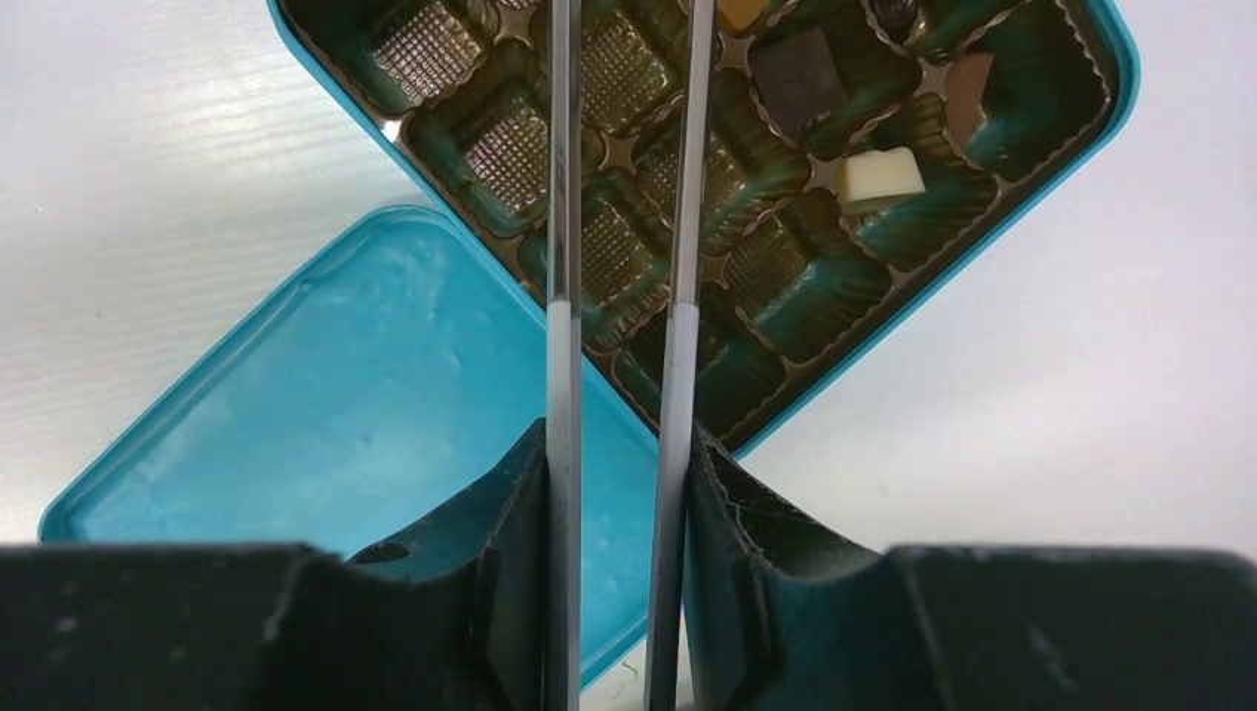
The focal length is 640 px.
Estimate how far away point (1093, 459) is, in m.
0.277
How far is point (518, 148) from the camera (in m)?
0.217
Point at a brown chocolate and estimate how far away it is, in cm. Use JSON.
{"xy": [792, 65], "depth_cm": 20.0}
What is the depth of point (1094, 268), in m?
0.260
